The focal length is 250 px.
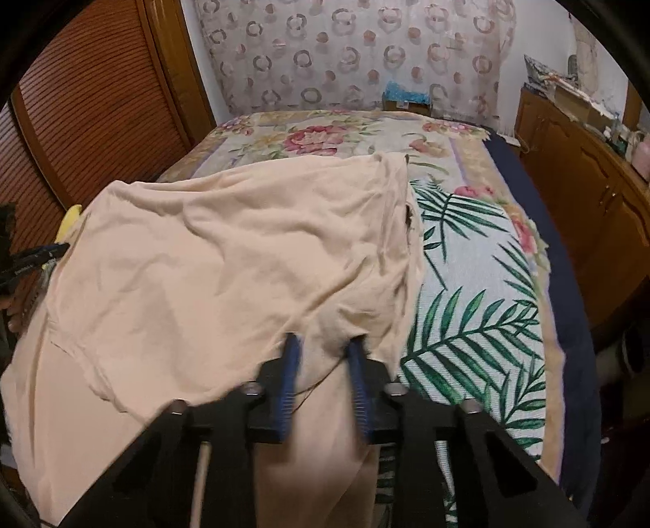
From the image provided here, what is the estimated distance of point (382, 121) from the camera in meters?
1.049

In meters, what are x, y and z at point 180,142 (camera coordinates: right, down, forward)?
(-0.707, -0.610, 1.008)

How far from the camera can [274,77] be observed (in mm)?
1506

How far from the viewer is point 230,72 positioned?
4.865 feet

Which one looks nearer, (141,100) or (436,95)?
(141,100)

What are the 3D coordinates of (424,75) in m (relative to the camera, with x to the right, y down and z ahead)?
(0.663, -1.276, 1.263)

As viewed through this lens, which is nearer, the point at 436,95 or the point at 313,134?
the point at 313,134

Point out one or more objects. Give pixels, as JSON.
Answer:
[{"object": "slatted wooden door", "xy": [99, 101]}]

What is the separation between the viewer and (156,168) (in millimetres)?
902

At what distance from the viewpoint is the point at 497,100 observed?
1173mm

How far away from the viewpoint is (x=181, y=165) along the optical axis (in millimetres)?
975

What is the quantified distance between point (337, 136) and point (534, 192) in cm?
83.9

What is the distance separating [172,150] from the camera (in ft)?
3.187

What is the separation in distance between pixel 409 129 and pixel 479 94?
895 mm

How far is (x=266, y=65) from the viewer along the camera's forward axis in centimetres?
142.9

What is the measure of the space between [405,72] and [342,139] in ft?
3.181

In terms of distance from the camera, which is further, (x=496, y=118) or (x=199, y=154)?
(x=496, y=118)

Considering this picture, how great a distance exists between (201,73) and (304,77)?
801mm
